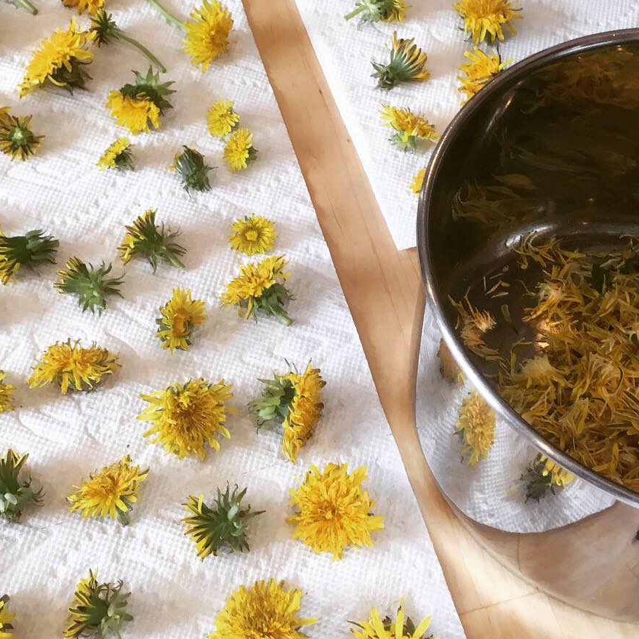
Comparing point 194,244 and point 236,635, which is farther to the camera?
point 194,244

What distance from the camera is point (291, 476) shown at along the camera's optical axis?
548mm

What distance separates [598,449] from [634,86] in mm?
203

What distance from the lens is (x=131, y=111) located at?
24.5 inches

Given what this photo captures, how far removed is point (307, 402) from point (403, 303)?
0.10 meters

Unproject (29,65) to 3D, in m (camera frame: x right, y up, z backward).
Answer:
(-0.20, 0.18, -0.64)

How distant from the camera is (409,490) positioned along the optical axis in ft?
1.79

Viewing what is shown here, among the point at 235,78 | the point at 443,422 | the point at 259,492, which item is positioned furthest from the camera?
the point at 235,78

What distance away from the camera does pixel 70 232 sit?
61 centimetres

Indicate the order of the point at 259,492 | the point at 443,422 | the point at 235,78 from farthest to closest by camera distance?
the point at 235,78, the point at 259,492, the point at 443,422

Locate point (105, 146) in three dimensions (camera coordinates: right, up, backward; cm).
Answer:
(-15, 12, -63)

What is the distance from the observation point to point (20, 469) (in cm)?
55

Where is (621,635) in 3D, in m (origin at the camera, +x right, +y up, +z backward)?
(0.16, -0.17, -0.51)

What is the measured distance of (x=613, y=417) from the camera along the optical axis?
532mm

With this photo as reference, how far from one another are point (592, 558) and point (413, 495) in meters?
0.12

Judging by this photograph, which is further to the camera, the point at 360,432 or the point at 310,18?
the point at 310,18

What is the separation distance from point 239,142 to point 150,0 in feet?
0.47

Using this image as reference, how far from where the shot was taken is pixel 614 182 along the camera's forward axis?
0.59 m

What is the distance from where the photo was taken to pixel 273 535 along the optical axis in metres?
0.53

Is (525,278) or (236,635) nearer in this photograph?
(236,635)

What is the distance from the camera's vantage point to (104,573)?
1.72 feet

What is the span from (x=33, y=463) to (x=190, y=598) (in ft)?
0.40

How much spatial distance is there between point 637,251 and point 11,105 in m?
0.43
